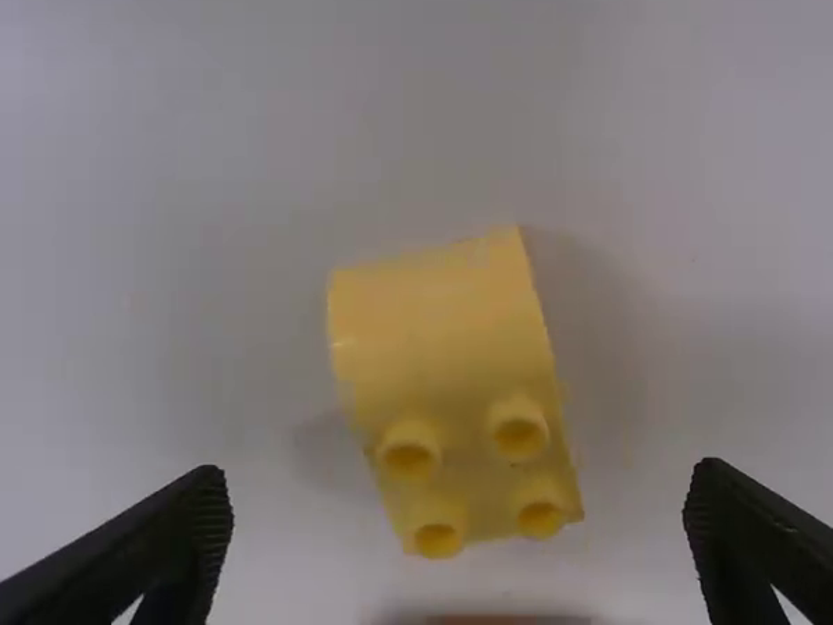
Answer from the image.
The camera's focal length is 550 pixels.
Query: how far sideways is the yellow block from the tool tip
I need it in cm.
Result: 0.1 cm left.
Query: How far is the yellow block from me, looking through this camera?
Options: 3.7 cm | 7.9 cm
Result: 7.9 cm
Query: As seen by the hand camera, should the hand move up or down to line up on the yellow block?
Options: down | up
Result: up
